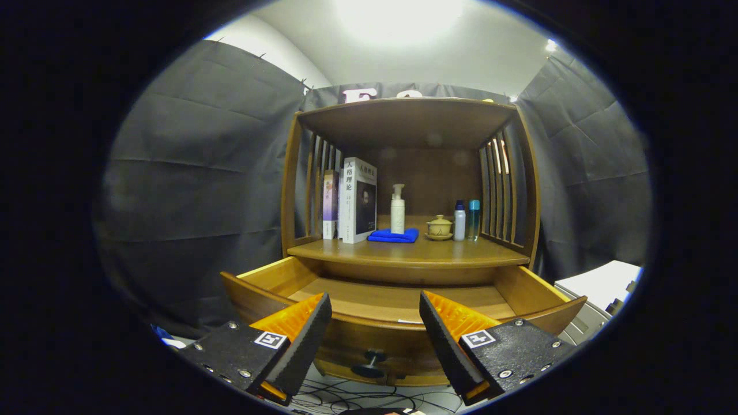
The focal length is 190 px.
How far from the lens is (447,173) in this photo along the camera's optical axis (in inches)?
26.11

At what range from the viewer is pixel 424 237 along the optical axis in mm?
611

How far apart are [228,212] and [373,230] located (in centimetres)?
72.6

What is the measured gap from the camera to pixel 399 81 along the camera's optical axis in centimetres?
128.3

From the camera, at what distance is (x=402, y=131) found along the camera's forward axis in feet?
1.740

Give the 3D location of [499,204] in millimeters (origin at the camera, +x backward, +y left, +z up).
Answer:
(-467, -369, 34)

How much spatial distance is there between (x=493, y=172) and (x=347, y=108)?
479mm

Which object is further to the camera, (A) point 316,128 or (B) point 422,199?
(B) point 422,199

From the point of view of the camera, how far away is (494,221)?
51.1cm

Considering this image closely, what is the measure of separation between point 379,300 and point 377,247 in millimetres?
155

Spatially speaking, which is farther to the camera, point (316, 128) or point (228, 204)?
point (228, 204)

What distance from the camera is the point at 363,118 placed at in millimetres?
447

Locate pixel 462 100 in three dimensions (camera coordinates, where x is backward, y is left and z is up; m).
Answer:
(-0.317, -0.202, 0.301)

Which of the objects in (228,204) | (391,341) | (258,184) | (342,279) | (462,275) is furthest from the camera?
(258,184)

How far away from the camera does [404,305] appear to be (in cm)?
36.2

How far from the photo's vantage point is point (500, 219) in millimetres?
466

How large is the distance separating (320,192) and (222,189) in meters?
0.600

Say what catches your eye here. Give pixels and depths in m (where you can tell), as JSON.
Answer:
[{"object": "countertop", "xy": [461, 251], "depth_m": 0.412}, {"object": "drawer", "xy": [259, 291], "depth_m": 0.197}, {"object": "folded blue cloth", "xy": [390, 237], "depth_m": 0.555}, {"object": "wooden cabinet", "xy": [522, 173]}, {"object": "small lidded cup", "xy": [439, 227], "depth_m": 0.547}, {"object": "white pump bottle", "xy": [397, 210], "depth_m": 0.595}]
